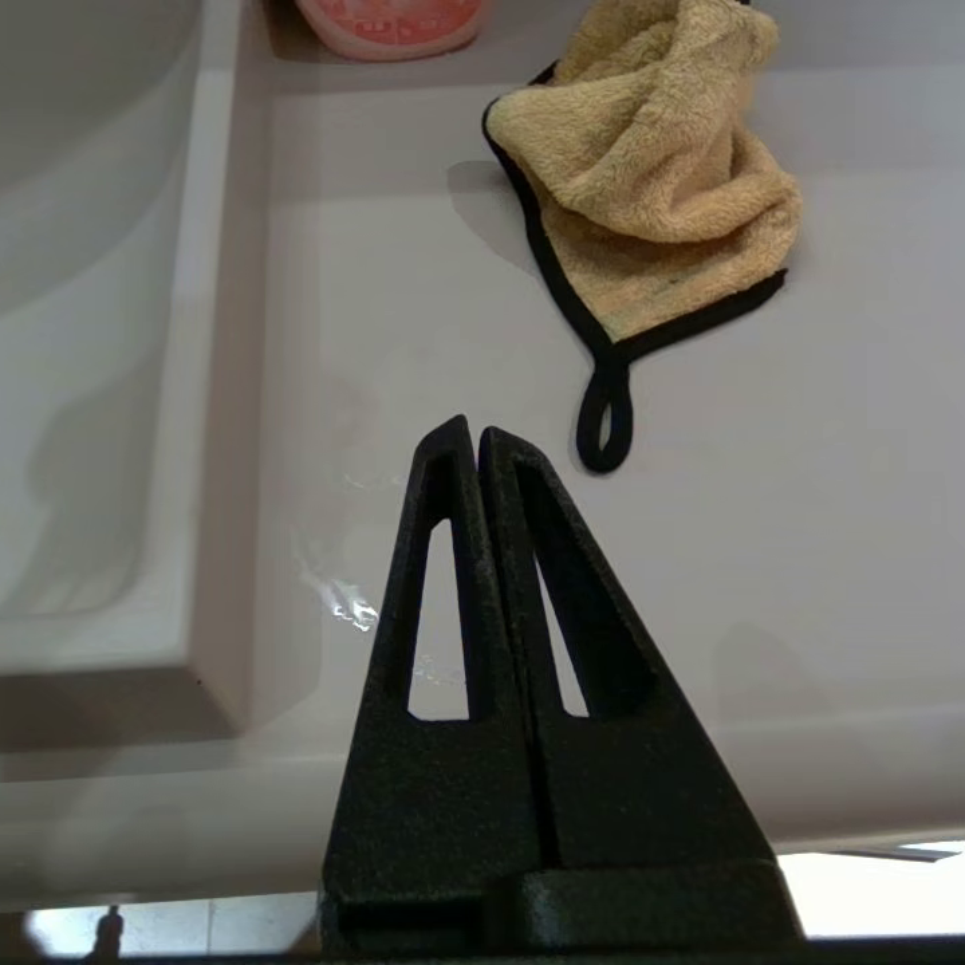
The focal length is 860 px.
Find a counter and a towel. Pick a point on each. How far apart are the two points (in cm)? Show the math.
Counter: at (898, 536), depth ≈ 28.7 cm
Towel: at (653, 176), depth ≈ 30.5 cm
Offset in the image plane ≈ 14.9 cm
Depth offset = 30.5 - 28.7 = 1.8 cm
Distance = √(offset in the image plane² + depth offset²) = √(14.9² + 1.8²) = 15.0 cm
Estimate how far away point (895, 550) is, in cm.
28.4
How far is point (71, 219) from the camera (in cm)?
38.9
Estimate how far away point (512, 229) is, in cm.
36.5
